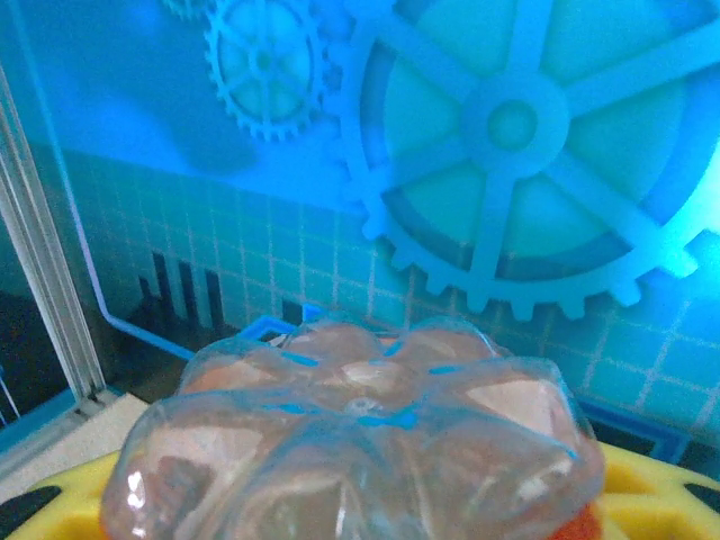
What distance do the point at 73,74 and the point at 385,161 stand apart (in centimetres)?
37.6

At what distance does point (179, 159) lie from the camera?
448 mm

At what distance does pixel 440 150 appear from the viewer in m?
0.319

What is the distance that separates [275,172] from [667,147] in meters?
0.295

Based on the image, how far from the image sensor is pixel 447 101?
0.303 meters

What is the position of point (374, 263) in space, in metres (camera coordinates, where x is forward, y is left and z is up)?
(0.387, -0.011, 0.009)

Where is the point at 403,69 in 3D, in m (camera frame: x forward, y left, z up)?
(0.308, -0.029, 0.144)

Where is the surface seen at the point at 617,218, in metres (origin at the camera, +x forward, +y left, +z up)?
(0.281, -0.164, 0.036)

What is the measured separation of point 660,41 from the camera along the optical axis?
0.237 metres

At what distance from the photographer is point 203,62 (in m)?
0.386

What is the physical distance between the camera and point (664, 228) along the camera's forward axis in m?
0.271

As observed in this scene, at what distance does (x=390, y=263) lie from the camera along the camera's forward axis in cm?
37.8

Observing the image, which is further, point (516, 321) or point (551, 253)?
point (516, 321)

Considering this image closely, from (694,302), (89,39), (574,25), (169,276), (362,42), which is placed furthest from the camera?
(169,276)

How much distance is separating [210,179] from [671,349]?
0.414 meters

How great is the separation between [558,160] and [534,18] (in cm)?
8.6

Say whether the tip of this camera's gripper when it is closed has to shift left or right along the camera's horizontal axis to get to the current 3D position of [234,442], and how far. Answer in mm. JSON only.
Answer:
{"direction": "left", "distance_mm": 17}

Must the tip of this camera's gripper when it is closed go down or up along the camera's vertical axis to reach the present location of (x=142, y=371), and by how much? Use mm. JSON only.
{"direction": "down", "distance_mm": 115}

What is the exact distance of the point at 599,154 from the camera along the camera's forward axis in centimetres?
27.2

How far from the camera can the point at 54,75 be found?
0.486 meters

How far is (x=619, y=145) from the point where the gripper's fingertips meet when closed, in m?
0.258

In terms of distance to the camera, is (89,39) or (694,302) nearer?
(694,302)

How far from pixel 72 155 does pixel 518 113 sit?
1.699 ft

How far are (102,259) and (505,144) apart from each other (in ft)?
1.777

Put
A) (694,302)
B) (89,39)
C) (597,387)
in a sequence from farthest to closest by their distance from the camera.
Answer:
1. (89,39)
2. (597,387)
3. (694,302)

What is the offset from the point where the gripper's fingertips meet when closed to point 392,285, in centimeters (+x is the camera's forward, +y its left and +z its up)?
(29.4, -2.5, 2.5)
